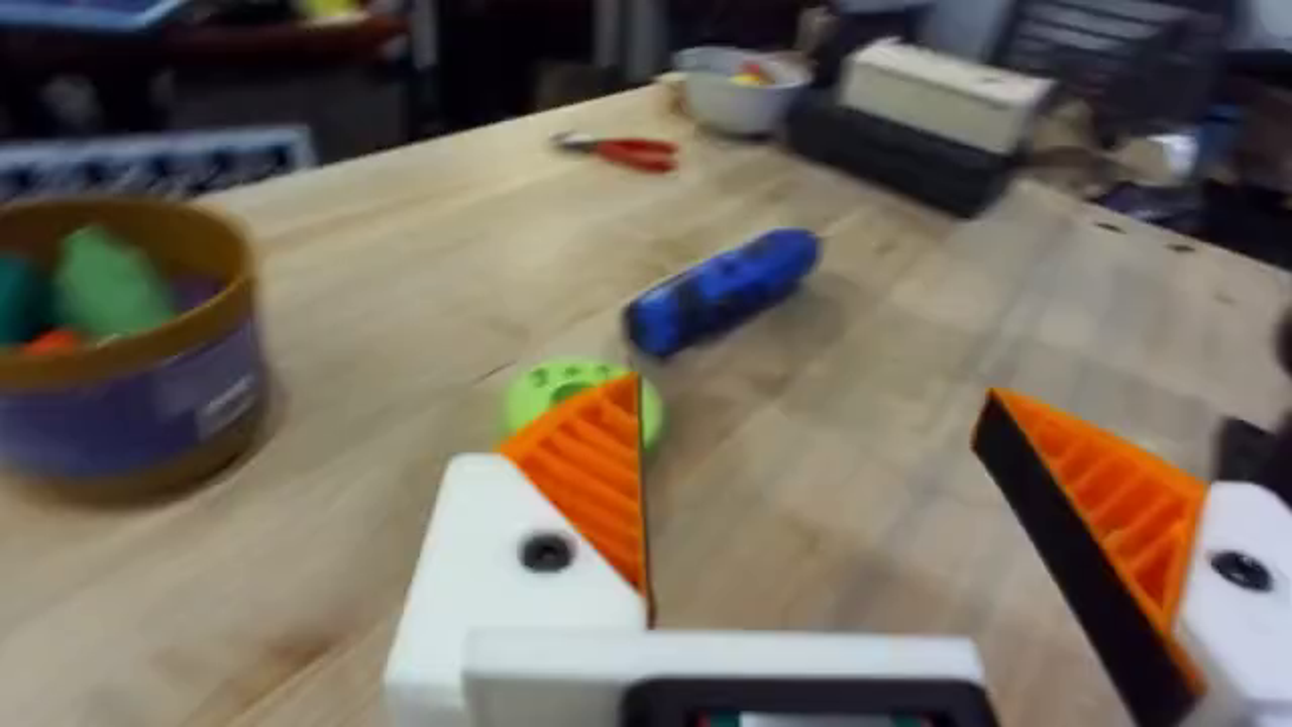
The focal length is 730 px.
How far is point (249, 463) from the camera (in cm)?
36.9
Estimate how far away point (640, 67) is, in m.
2.740
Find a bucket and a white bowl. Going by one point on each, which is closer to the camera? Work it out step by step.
Bucket: at (132, 412), depth ≈ 30.5 cm
White bowl: at (737, 110), depth ≈ 82.8 cm
Depths: 30.5 < 82.8
Closer to the camera: bucket
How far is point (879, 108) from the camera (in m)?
0.817
